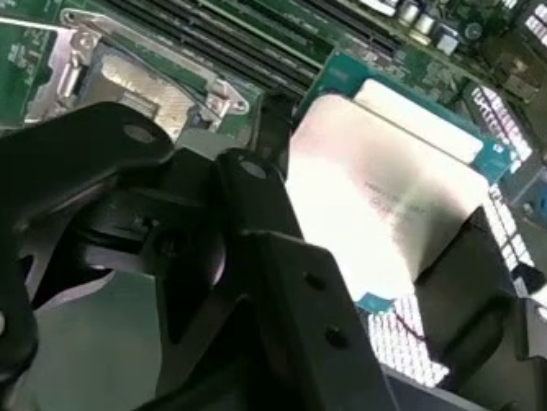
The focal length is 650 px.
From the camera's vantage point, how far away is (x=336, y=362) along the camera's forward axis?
7.6cm

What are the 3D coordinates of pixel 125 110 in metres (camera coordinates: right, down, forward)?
(-0.026, -0.017, 0.116)

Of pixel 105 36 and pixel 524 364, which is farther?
pixel 105 36

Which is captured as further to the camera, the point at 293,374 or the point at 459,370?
the point at 459,370

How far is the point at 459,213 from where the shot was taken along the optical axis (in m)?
0.144

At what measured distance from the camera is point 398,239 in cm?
14.6

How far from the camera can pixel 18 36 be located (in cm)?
33.1

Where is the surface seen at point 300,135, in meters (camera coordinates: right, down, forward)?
(0.006, -0.015, 0.141)

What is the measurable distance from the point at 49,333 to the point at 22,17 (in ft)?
0.505

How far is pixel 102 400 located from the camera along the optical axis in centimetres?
30.1

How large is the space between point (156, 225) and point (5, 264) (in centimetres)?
3.4

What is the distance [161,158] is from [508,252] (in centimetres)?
19.2

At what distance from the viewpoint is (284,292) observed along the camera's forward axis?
8.3 cm

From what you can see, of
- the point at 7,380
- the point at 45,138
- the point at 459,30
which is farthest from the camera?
the point at 459,30

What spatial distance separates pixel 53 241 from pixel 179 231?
2.2 cm

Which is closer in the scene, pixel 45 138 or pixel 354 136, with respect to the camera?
pixel 45 138

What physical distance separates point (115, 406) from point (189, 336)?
0.722ft

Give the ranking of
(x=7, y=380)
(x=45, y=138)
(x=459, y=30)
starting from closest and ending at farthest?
(x=7, y=380) < (x=45, y=138) < (x=459, y=30)

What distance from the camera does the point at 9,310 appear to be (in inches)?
2.75

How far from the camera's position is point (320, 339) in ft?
0.255

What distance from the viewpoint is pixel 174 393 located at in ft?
0.242

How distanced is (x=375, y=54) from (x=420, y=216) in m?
0.196

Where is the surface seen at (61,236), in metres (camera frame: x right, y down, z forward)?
(-0.033, 0.005, 0.102)
